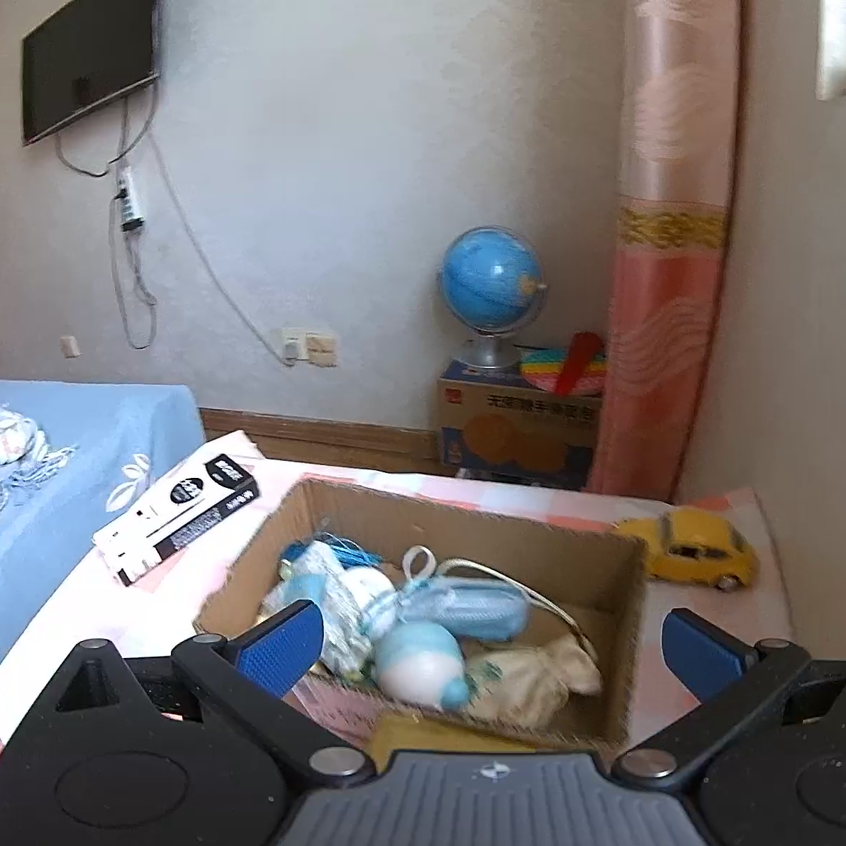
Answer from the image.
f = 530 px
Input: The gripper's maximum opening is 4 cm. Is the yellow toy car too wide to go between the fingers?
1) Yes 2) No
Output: 1
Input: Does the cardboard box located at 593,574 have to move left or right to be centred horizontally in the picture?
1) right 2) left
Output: 2
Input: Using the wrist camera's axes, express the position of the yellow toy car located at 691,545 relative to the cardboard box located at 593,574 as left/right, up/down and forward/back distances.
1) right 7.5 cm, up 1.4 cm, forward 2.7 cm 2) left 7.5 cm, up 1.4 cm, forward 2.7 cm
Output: 1
